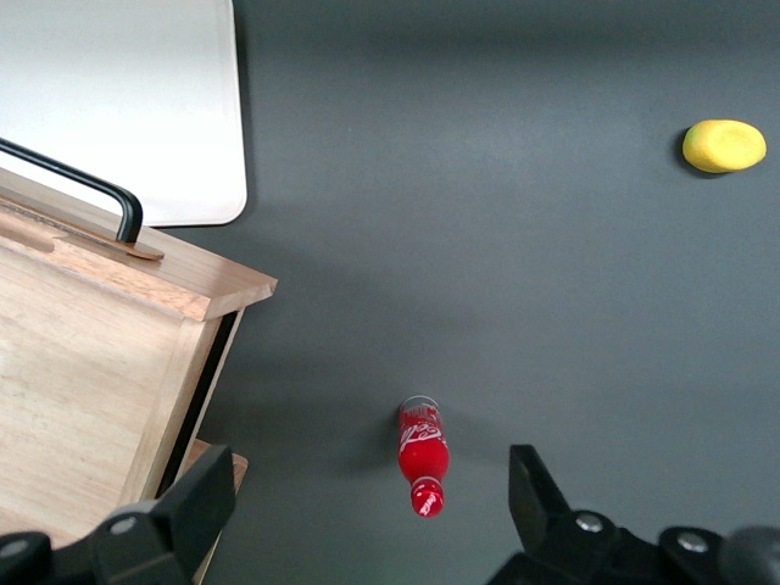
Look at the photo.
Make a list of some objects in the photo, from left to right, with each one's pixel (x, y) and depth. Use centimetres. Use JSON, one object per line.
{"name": "wooden box", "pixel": [111, 360], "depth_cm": 35.8}
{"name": "white rectangular board", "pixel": [139, 96], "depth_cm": 53.0}
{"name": "red soda bottle", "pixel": [423, 449], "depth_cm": 46.0}
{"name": "yellow lemon", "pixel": [711, 145], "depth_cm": 50.6}

